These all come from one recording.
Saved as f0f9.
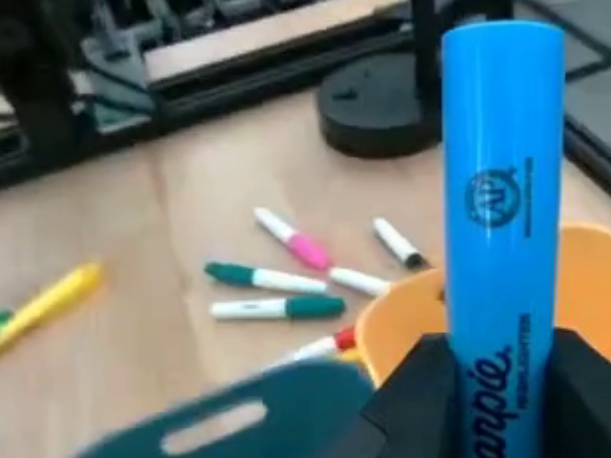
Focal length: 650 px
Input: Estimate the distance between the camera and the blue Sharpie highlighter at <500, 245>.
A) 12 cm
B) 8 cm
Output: B
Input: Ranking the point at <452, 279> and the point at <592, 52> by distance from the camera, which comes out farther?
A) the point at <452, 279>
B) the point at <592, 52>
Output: B
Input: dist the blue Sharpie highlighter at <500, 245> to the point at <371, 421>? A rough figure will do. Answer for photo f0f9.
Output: 3 cm
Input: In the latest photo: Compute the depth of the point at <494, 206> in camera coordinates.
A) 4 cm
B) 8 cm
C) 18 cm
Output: B
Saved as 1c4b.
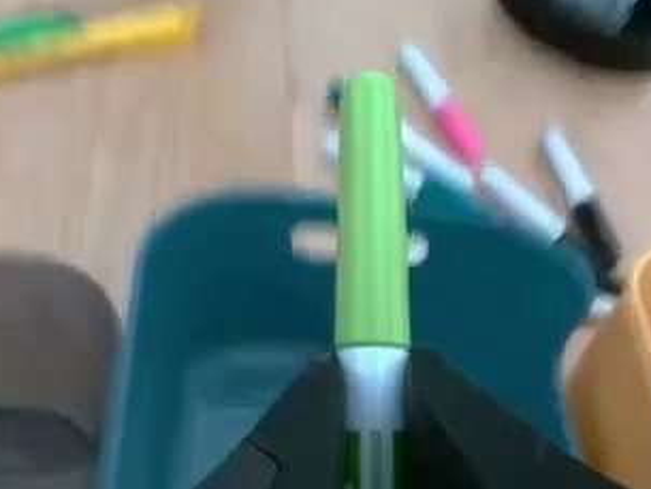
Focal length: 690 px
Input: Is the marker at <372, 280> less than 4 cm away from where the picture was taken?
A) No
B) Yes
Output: A
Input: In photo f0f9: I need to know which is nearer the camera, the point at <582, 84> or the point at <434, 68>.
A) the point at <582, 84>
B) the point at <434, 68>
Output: B
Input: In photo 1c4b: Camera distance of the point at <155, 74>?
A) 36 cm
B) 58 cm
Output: A
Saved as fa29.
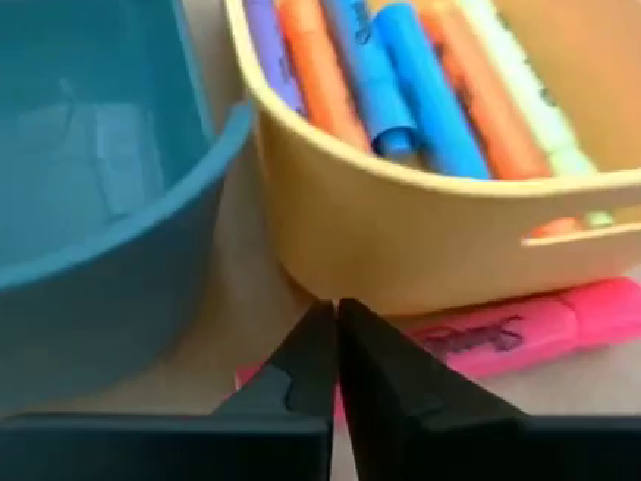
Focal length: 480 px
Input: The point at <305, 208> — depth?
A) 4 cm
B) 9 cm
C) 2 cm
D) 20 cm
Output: B
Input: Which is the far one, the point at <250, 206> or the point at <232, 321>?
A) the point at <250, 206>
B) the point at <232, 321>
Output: A
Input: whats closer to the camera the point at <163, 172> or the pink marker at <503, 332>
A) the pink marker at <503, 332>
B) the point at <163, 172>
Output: A
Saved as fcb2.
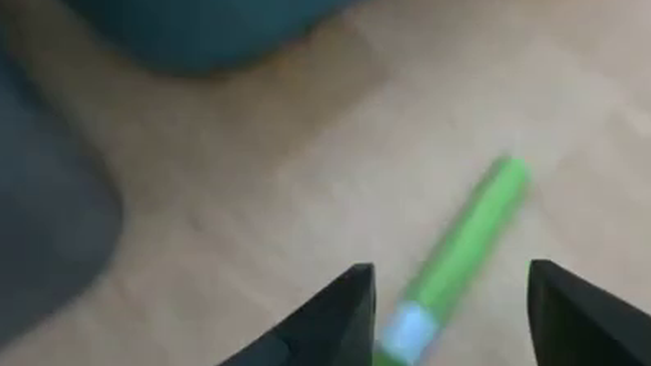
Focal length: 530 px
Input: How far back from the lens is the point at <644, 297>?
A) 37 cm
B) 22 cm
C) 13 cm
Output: C
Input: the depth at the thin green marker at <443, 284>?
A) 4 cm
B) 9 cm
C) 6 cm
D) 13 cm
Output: D
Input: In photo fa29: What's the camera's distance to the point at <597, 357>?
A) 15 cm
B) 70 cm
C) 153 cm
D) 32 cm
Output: A
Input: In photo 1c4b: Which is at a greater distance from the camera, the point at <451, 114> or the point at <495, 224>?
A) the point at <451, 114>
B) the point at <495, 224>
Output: A
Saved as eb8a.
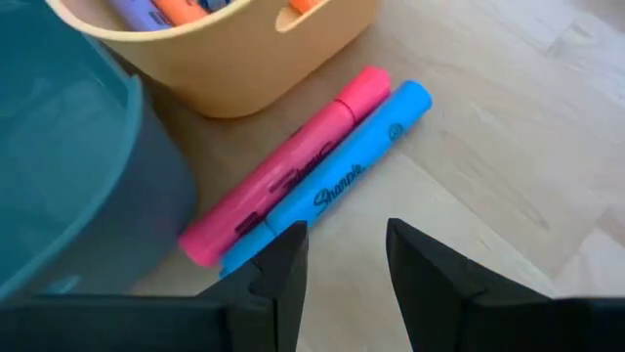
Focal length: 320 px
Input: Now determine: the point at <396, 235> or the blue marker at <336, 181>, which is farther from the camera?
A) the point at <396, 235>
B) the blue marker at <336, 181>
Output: B
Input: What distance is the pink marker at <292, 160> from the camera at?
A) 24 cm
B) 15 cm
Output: B
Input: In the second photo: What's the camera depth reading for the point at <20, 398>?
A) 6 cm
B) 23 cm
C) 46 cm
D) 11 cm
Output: B
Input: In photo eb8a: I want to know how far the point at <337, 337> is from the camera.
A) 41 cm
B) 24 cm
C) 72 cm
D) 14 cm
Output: D
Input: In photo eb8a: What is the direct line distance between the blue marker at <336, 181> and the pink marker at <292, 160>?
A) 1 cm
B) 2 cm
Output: B
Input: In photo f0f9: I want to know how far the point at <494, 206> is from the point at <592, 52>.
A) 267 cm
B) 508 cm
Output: A
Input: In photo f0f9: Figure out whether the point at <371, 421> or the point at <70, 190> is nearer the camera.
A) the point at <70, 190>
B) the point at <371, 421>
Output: B
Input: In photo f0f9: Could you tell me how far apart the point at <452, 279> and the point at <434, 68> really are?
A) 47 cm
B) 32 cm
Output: A
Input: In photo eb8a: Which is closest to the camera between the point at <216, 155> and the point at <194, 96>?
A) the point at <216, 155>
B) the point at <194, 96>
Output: B
